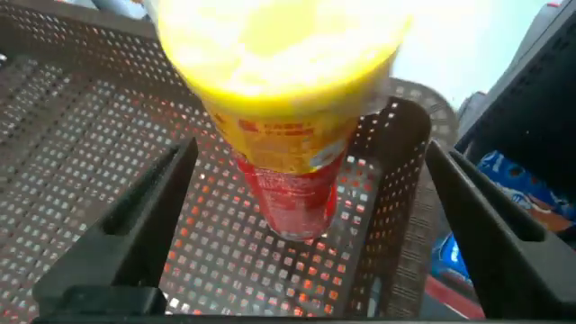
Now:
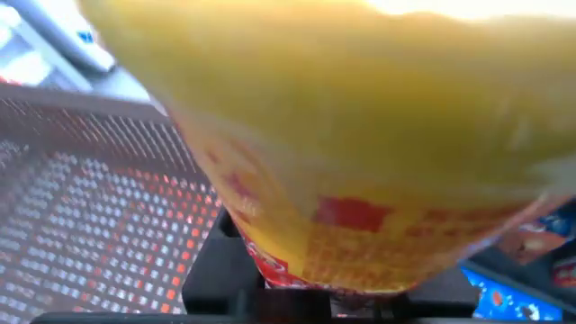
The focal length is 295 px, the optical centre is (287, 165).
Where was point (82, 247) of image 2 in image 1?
[118, 164]
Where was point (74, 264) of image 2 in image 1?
[111, 178]
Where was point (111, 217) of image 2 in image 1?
[145, 141]
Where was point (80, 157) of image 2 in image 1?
[120, 86]
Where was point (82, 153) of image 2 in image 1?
[122, 83]
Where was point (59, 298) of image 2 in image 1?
[97, 204]
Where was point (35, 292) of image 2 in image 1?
[77, 197]
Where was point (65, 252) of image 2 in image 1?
[103, 167]
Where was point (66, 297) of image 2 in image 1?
[103, 204]
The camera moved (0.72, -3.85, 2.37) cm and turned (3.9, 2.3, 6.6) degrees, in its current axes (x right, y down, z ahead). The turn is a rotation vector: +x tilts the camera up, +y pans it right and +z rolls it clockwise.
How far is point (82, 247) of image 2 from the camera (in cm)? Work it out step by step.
In image 1: (118, 164)
Lens distortion: small
With the camera's turn undone = (118, 164) rotated by (-3.9, -2.3, -6.6) degrees = (103, 205)
Shift in y = 205 − 247 = -42 px
Pixels from centre = 205 − 165 = 40 px
Depth = (focal length × move down − pixels from centre × move ahead) / shift = (295 × (-3.85) − 40 × 2.37) / (-42) = (-1135.75 − 94.8) / (-42) = -1230.55 / (-42) = 29.3 cm
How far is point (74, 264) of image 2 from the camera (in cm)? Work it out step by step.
In image 1: (111, 178)
Lens distortion: small
With the camera's turn undone = (111, 178) rotated by (-3.9, -2.3, -6.6) degrees = (97, 220)
Shift in y = 220 − 264 = -44 px
Pixels from centre = 220 − 165 = 55 px
Depth = (focal length × move down − pixels from centre × move ahead) / shift = (295 × (-3.85) − 55 × 2.37) / (-44) = (-1135.75 − 130.35) / (-44) = -1266.1 / (-44) = 28.8 cm
